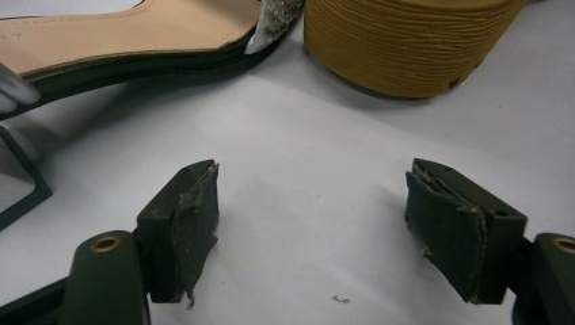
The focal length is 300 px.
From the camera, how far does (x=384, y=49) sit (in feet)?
0.371

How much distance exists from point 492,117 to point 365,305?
4.00 inches

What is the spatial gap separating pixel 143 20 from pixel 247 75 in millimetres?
55

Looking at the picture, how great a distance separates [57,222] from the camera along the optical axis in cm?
10.7

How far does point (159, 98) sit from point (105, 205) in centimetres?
5.7

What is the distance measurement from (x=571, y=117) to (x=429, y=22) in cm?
8.5

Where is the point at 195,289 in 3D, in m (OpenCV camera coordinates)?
(-0.029, 0.041, 0.094)

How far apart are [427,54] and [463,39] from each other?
0.043 ft

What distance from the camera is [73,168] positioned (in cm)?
12.0

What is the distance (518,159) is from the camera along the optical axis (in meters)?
0.118

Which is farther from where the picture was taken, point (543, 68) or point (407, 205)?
point (543, 68)

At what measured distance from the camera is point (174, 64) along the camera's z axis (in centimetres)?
12.5

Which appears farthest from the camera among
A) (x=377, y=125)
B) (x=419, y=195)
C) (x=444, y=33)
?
(x=377, y=125)

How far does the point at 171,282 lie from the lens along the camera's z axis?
2.48 inches

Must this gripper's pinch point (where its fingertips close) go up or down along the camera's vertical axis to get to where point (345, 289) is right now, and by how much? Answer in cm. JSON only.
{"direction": "down", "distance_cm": 3.4}

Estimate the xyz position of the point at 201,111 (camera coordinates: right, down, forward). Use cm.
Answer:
(-3.9, -2.3, 13.5)

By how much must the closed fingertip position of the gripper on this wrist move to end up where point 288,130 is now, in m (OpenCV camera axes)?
(-0.008, -0.020, 0.016)

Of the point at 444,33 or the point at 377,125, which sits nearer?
the point at 444,33

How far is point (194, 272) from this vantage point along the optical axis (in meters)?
0.070

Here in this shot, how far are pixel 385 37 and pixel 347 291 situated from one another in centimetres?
9.1

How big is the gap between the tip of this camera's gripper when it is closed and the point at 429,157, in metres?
0.050

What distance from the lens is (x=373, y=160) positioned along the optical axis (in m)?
0.119

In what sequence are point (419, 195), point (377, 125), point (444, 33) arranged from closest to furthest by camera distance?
point (419, 195), point (444, 33), point (377, 125)

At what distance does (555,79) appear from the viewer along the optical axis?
14.3cm

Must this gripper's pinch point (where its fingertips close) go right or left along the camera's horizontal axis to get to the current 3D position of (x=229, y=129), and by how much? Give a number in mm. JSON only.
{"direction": "left", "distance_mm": 34}

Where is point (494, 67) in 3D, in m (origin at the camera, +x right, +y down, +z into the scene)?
(0.106, -0.048, 0.149)

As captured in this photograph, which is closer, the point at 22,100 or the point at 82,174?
the point at 22,100
